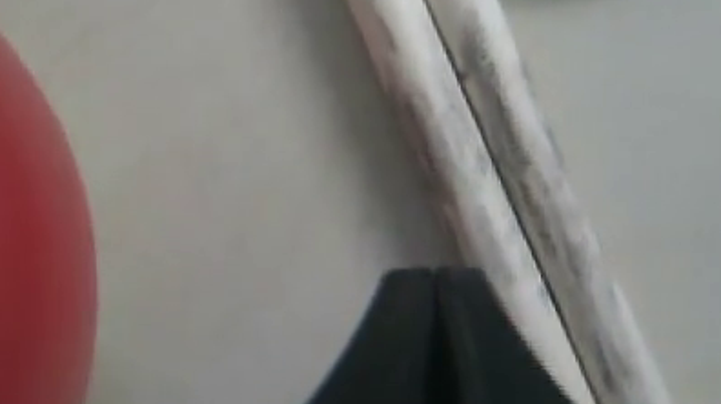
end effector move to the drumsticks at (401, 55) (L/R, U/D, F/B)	left: 6 millimeters, up: 19 millimeters and forward: 63 millimeters
